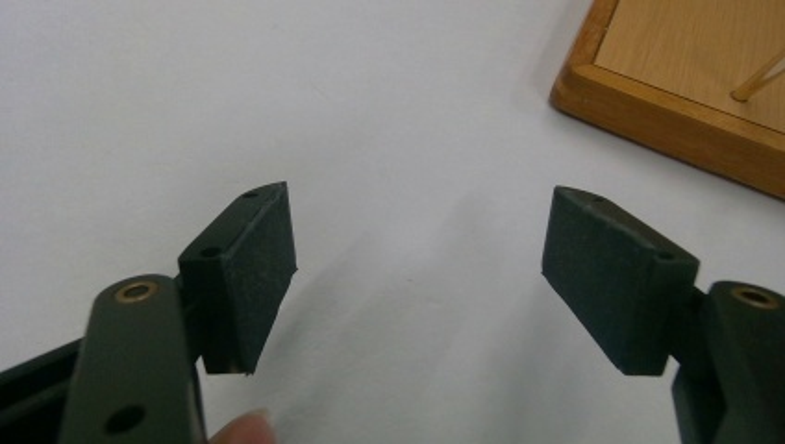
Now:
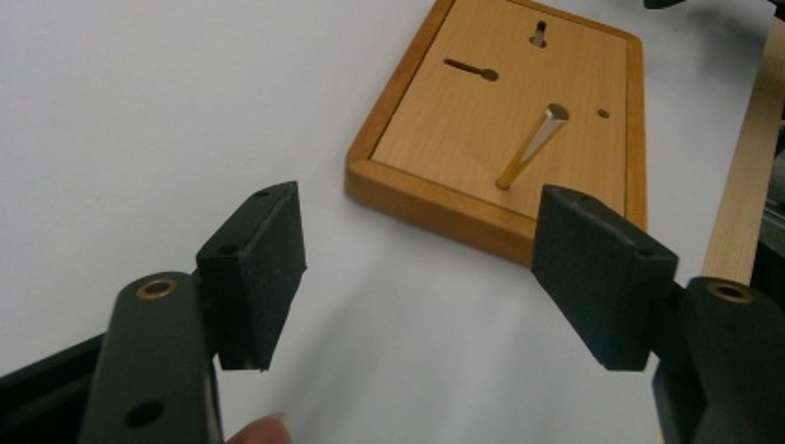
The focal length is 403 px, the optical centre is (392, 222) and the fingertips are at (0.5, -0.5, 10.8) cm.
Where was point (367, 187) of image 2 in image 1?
[588, 93]
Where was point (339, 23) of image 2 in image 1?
out of view
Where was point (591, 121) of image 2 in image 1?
out of view
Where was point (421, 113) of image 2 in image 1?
[637, 25]
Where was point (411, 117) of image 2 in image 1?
[628, 28]
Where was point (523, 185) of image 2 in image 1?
[762, 100]
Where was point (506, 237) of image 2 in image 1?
[745, 149]
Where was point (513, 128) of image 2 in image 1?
[742, 44]
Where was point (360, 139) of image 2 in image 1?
[579, 45]
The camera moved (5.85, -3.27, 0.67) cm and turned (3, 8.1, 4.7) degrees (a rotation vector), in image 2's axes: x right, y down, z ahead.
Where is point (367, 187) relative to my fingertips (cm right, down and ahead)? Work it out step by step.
Match in image 1: (588, 93)
Lens distortion: small
With the camera's turn undone = (588, 93) rotated by (-3, -8.1, -4.7) degrees = (510, 110)
Disparity in x = 510 - 367 = 143 px
Pixels from centre = 510 - 392 = 118 px
Depth = (focal length * move right - pixels from centre * move ahead) / disparity = (403 * 5.85 - 118 * 0.67) / 143 = (2357.55 - 79.06) / 143 = 2278.49 / 143 = 15.9 cm
Right of the camera = (x - centre x) * depth / focal length = (367 - 392) * 15.9 / 403 = -1.0 cm
Down from the camera = (y - centre y) * depth / focal length = (187 - 222) * 15.9 / 403 = -1.4 cm
Offset = (right, down, depth) - fingertips = (-1.0, -1.4, 15.9) - (0.5, -0.5, 10.8) = (-1.5, -0.9, 5.1) cm
Is that point where the fingertips would close? no
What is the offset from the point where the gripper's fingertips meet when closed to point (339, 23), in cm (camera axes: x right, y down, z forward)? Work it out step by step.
Match in image 1: out of view, so can't triangulate
Estimated depth: about 24.2 cm
Right of the camera: about -3.2 cm
Down from the camera: about -12.1 cm
Offset = (right, down, depth) - fingertips = (-3.2, -12.1, 24.2) - (0.5, -0.5, 10.8) = (-3.7, -11.6, 13.4) cm
Is that point where the fingertips would close? no
